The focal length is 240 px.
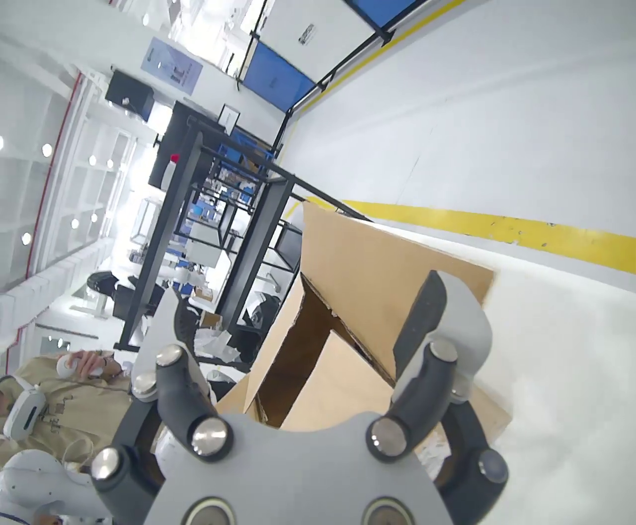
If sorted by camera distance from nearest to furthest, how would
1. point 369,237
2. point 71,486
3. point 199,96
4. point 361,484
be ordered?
point 361,484, point 369,237, point 71,486, point 199,96

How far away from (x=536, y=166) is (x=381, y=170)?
0.891 meters

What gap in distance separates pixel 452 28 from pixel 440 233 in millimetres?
1501

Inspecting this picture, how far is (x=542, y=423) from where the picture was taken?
217mm

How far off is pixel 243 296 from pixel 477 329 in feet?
2.946

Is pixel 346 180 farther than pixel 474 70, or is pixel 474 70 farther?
pixel 346 180

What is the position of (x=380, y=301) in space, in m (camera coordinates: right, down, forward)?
(0.063, 0.027, 0.203)

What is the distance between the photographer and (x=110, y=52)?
2790 mm

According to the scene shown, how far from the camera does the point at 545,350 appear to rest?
0.757 ft

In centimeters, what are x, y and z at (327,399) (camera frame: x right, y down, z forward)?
(2.3, 13.3, 25.1)

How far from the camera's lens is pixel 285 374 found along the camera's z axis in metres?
0.501

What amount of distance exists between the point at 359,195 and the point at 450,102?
74.5 cm

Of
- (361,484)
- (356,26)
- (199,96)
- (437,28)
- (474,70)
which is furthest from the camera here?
(199,96)

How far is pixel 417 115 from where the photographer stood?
1.420 meters

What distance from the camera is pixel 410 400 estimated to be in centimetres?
6.5

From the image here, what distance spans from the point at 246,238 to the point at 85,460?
3.157 ft

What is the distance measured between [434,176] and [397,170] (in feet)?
0.979

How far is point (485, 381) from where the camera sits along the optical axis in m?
0.271

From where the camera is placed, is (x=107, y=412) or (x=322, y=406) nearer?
(x=322, y=406)

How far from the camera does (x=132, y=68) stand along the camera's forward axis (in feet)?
9.759

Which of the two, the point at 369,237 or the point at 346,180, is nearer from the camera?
the point at 369,237

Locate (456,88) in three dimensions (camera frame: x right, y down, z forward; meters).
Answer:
(0.832, -1.004, 1.204)

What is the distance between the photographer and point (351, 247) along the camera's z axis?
24.5 cm
